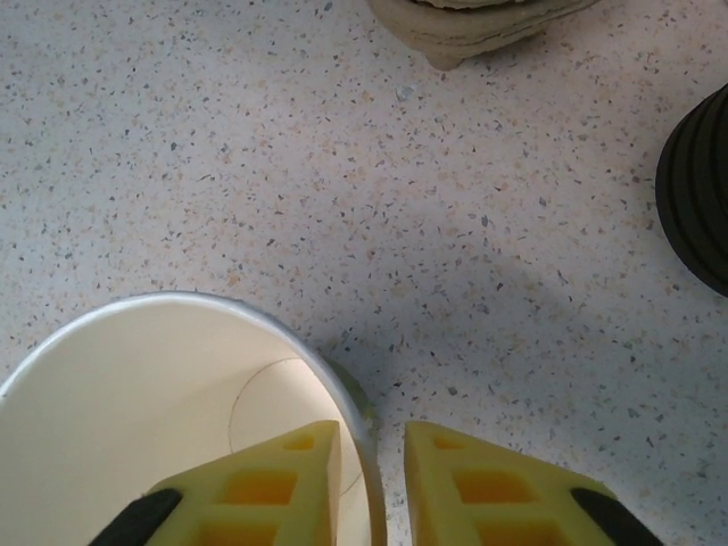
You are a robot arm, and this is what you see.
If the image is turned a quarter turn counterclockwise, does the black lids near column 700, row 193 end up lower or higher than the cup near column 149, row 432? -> higher
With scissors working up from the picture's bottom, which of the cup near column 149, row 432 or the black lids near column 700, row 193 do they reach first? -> the cup
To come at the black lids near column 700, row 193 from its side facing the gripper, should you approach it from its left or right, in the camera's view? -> left
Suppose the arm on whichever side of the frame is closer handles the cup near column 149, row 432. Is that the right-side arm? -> no
